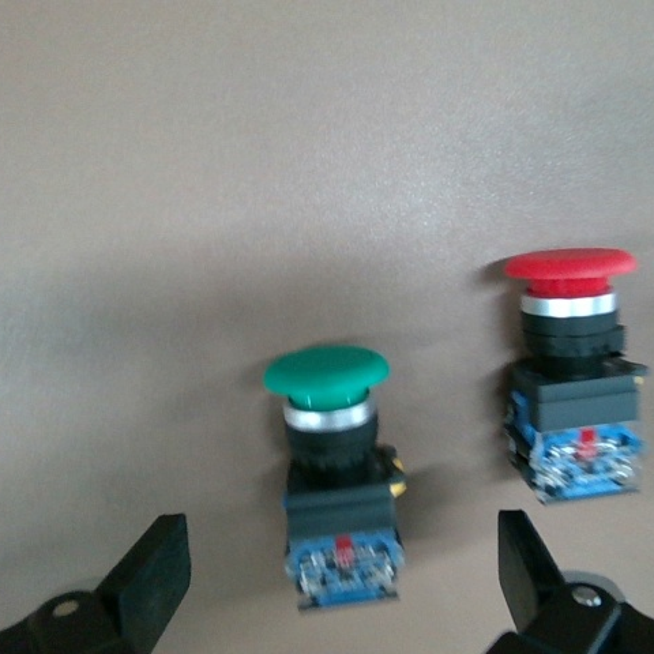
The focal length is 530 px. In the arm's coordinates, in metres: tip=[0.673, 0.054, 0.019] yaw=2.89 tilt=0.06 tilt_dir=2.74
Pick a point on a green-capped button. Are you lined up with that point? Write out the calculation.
Green-capped button: at (327, 470)
Going straight down, the gripper lands at: (343, 521)
Offset right in the picture ≈ -0.004 m
Offset up in the picture ≈ 0.016 m
Picture right, in the arm's axes = (cos(yaw), sin(yaw)) = (cos(2.89), sin(2.89)) = (-0.969, 0.249)
Picture up, in the arm's axes = (-sin(yaw), cos(yaw)) = (-0.249, -0.969)
Move = offset right × picture right + offset up × picture up = -0.004 × (-0.969, 0.249) + 0.016 × (-0.249, -0.969) = (0.000, -0.017) m
New position = tip + move = (0.673, 0.054) + (0.000, -0.017) = (0.673, 0.037) m
Distance to move = √(0.000² + (-0.017)²) = 0.017 m
Lined up (within 0.02 m)? 0.017 < 0.02, so yes
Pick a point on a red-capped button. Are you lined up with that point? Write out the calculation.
Red-capped button: at (572, 368)
Going straight down, the gripper lands at: (343, 521)
Offset right in the picture ≈ 0.071 m
Offset up in the picture ≈ 0.046 m
Picture right, in the arm's axes = (cos(yaw), sin(yaw)) = (cos(2.89), sin(2.89)) = (-0.969, 0.249)
Picture up, in the arm's axes = (-sin(yaw), cos(yaw)) = (-0.249, -0.969)
Move = offset right × picture right + offset up × picture up = 0.071 × (-0.969, 0.249) + 0.046 × (-0.249, -0.969) = (-0.080, -0.027) m
New position = tip + move = (0.673, 0.054) + (-0.080, -0.027) = (0.593, 0.027) m
Distance to move = √((-0.080)² + (-0.027)²) = 0.084 m
Lined up (within 0.02 m)? 0.084 ≥ 0.02, so no
